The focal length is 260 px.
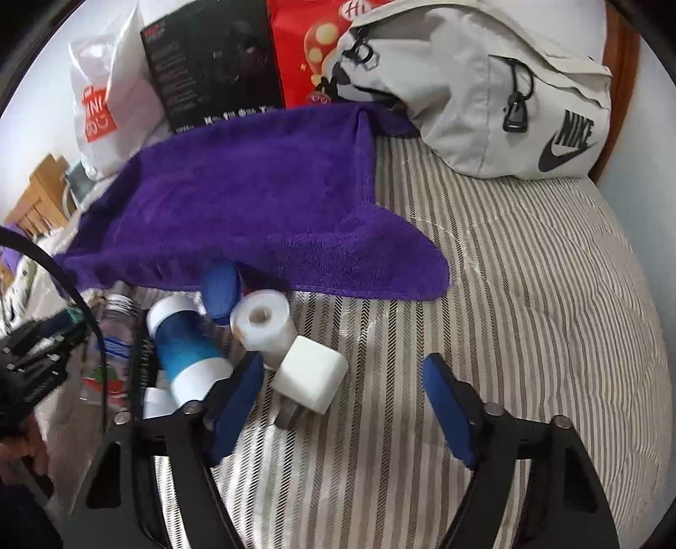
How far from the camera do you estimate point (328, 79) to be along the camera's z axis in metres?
0.24

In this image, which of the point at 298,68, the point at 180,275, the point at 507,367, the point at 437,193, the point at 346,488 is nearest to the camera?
the point at 346,488

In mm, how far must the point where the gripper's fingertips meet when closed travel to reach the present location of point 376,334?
24

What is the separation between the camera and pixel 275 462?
10.7 cm

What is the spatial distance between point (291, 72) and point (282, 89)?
0.04 m

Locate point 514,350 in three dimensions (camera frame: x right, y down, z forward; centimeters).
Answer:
(10.3, 3.8, 12.9)

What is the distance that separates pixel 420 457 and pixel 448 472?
1.8 centimetres

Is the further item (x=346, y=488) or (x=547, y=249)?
(x=547, y=249)

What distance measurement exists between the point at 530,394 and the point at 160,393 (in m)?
0.21

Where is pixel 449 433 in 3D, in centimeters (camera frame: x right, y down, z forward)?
(3.6, 5.0, 7.3)

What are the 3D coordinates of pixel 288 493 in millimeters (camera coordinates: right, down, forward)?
(-27, 104, 98)

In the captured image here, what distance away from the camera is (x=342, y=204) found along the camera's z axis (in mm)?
191

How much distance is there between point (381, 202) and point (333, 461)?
0.595 feet

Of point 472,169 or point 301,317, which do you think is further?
point 472,169

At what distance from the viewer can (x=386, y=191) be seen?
20.5cm

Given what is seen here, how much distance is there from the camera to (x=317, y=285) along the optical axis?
150mm

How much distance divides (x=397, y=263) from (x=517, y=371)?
98 millimetres

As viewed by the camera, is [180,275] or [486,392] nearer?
[486,392]

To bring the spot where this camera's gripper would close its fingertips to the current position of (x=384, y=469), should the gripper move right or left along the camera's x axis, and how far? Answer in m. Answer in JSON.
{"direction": "right", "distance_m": 0.019}

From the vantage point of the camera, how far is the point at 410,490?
96 mm

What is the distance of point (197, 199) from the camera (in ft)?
0.70

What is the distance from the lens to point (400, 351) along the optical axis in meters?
0.14

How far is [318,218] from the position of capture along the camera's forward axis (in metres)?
0.18

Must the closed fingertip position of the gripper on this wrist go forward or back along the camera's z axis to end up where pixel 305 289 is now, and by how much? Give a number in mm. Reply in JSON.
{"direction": "forward", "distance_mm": 26}

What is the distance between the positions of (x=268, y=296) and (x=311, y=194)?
110 millimetres

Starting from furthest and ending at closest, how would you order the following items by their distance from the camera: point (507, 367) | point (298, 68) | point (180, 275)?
point (298, 68) → point (180, 275) → point (507, 367)

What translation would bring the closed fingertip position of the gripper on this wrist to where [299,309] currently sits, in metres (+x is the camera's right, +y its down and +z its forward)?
(-0.027, -0.023, 0.024)
